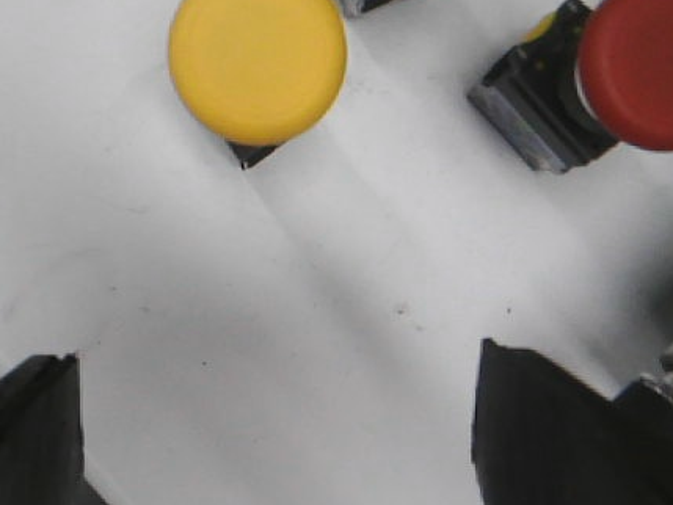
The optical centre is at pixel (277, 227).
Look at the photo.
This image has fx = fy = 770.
Q: Estimate the offset from the camera to the red button in inches, expressed along x right, y down, z forward.
A: (3.3, -1.5, 6.7)
